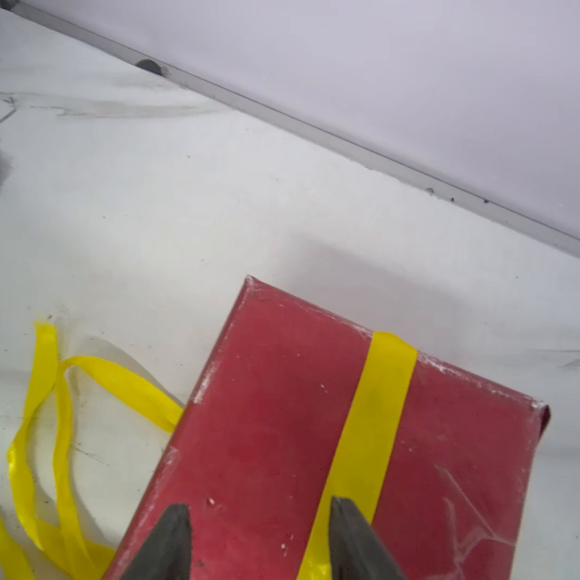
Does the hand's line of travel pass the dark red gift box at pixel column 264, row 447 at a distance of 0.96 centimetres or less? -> No
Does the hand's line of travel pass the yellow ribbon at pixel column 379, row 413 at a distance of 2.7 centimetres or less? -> No
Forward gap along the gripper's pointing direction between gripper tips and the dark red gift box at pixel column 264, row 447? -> Approximately 4.5 centimetres.
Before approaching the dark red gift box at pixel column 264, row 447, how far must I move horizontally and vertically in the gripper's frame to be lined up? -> Right by 0.3 centimetres / down by 2.1 centimetres.
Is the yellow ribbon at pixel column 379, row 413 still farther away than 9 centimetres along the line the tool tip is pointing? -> No
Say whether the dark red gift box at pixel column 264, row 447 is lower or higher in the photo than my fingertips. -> Higher.
